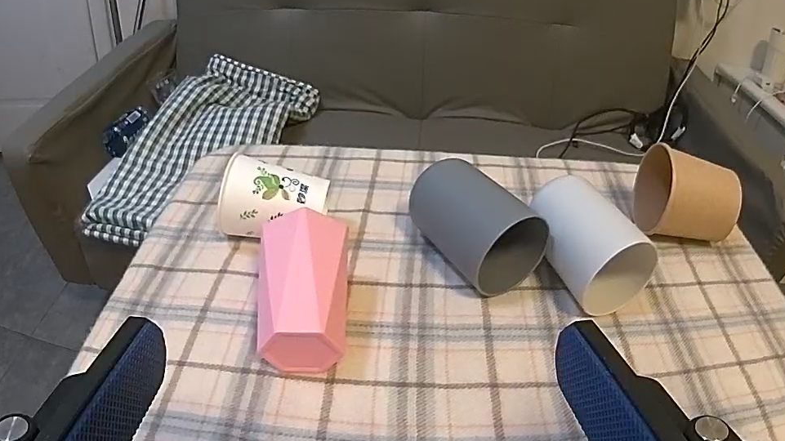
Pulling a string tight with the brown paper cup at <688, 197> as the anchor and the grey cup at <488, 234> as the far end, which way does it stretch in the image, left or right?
Left
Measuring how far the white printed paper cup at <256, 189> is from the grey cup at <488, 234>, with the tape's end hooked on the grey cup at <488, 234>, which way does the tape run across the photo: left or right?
Left
